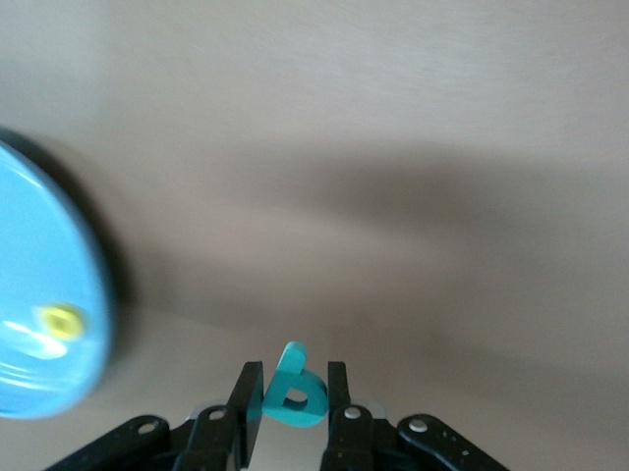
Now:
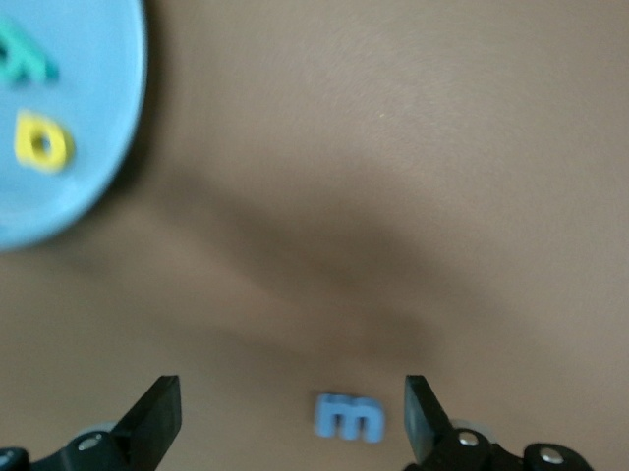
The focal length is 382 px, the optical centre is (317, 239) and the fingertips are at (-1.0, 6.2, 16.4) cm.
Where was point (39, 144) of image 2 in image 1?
[60, 325]
